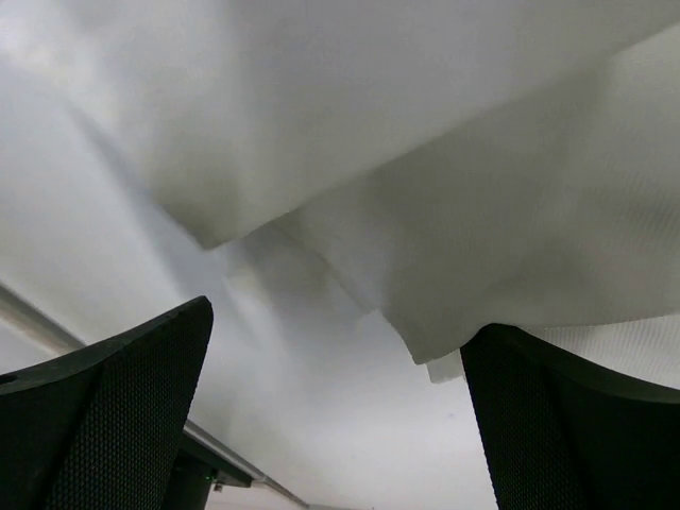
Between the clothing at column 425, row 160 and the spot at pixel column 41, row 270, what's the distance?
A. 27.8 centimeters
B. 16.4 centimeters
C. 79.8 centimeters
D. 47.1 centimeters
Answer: B. 16.4 centimeters
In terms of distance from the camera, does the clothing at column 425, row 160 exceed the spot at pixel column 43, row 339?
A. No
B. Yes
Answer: A. No
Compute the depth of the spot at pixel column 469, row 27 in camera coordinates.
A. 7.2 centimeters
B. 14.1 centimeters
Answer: A. 7.2 centimeters
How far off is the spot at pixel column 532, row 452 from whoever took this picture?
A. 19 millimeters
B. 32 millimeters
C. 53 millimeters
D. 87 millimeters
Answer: D. 87 millimeters
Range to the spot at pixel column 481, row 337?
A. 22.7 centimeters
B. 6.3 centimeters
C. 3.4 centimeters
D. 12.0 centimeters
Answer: D. 12.0 centimeters
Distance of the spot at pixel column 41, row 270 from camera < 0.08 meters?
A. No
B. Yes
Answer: A. No
